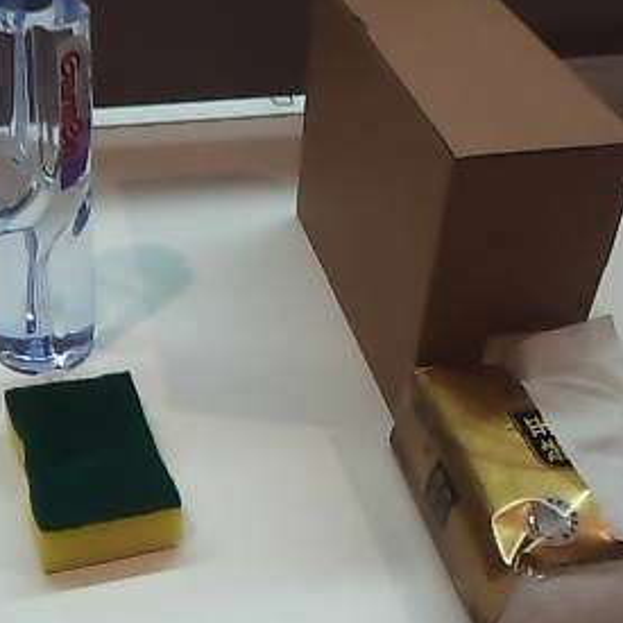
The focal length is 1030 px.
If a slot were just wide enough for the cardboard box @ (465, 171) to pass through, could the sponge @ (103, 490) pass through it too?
yes
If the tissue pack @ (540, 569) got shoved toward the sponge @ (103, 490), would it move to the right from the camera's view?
no
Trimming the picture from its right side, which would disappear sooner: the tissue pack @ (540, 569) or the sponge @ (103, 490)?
the tissue pack
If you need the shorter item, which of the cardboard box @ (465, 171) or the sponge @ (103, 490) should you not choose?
the cardboard box
